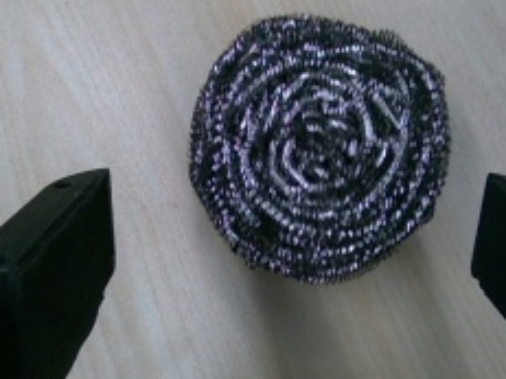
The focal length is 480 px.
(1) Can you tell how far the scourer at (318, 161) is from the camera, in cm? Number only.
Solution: 9.6
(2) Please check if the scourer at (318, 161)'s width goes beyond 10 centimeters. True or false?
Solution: false
